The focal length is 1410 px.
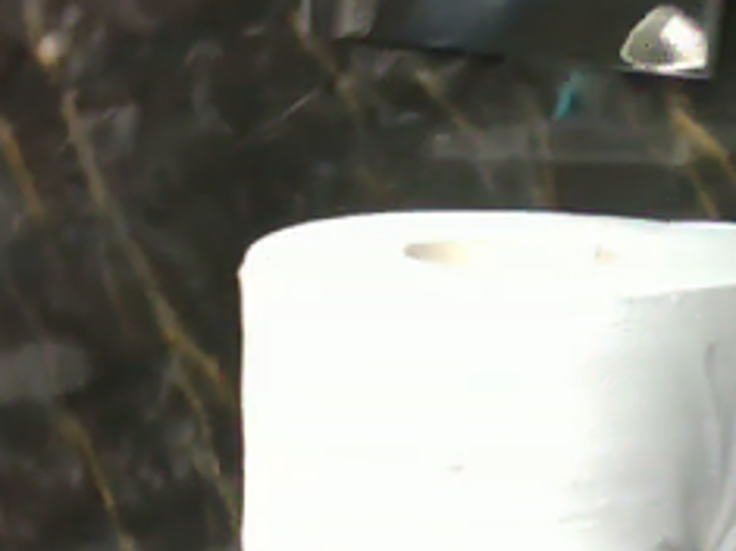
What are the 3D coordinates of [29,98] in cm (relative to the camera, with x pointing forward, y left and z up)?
(38.4, 8.8, 4.7)

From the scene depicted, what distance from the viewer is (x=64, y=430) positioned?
0.408 metres

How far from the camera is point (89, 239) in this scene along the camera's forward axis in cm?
39.0

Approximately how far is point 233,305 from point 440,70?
86 mm

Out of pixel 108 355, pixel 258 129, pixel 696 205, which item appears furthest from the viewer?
pixel 108 355

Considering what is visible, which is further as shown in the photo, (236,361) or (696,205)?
(236,361)

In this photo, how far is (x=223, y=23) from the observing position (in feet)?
1.189

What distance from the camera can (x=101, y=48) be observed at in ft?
1.227

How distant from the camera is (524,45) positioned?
33.7 cm

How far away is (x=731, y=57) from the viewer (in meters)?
0.327

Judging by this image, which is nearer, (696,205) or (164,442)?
(696,205)

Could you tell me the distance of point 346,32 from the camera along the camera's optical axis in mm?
352

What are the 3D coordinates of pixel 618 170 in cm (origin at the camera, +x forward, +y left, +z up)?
(34.2, -6.1, 2.6)

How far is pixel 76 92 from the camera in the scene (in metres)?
0.379

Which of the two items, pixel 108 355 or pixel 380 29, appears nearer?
pixel 380 29

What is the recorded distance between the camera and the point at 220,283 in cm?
38.2

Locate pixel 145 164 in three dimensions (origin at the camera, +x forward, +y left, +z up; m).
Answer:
(0.379, 0.058, 0.029)

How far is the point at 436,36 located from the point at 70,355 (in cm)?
13.8

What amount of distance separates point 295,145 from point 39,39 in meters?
0.074

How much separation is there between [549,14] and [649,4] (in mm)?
24

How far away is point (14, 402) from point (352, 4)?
15.1 cm

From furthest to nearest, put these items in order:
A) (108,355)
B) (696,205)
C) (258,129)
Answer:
(108,355) > (258,129) > (696,205)
